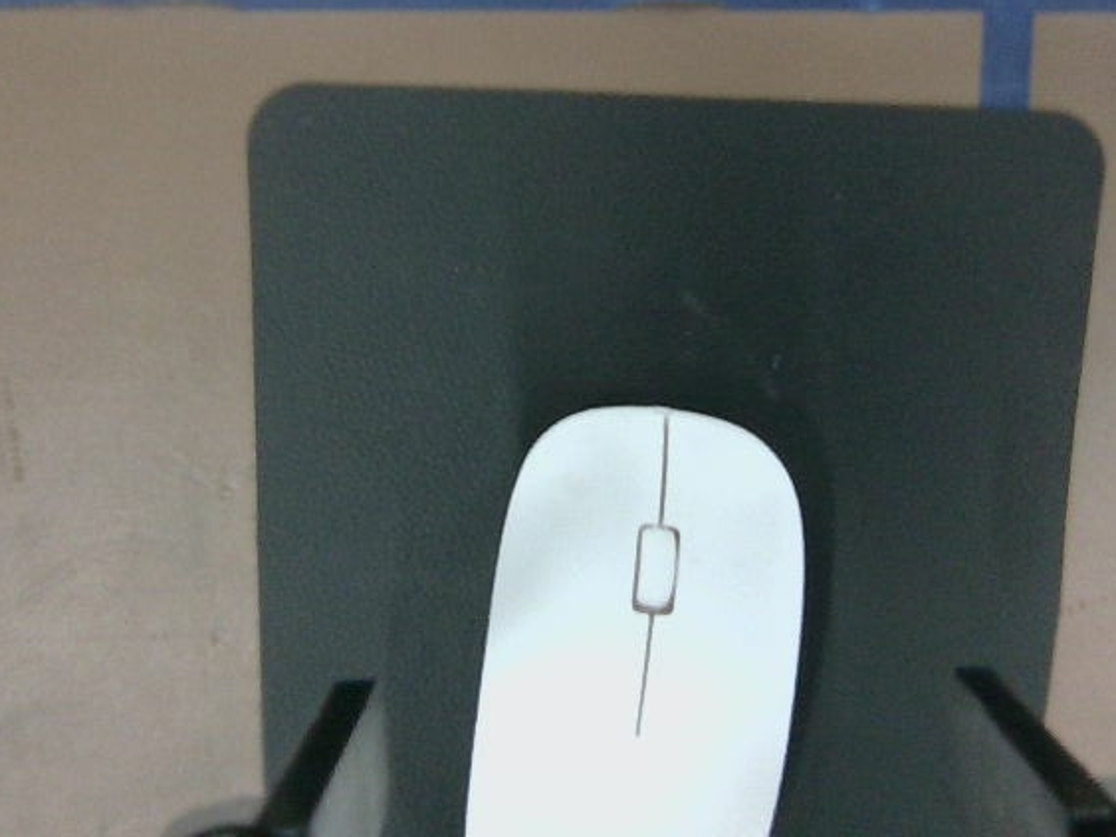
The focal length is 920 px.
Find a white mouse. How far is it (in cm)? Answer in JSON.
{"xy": [639, 687], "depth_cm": 16.6}
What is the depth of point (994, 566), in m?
0.191
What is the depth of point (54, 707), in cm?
18.6
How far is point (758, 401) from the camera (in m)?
0.182
